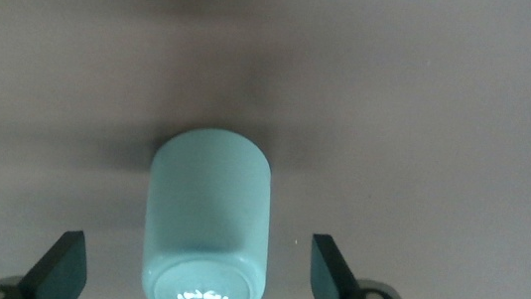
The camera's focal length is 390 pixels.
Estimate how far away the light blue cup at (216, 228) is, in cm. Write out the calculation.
Actual span ≈ 6.1 cm
Endpoints: (146, 224), (268, 231)
Apparent span = √((268 - 146)² + (231 - 224)²) = 122 px
Distance from the camera = focal length × actual span / apparent span = 390 × 6.1 / 122 = 19.5 cm
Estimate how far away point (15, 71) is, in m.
0.212
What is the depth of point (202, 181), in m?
0.198
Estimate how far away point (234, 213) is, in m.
0.183
